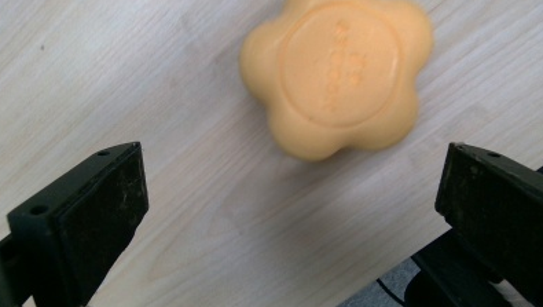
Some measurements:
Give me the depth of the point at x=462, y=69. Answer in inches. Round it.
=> 5 inches, roughly.
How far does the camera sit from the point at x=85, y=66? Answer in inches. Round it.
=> Estimated at 5 inches.
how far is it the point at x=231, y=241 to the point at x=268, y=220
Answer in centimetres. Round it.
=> Close to 2 centimetres.
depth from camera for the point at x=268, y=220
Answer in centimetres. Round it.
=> I'd say 14 centimetres.
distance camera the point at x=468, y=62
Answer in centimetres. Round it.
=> It's roughly 13 centimetres from the lens.
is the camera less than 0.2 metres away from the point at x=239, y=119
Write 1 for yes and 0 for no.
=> 1
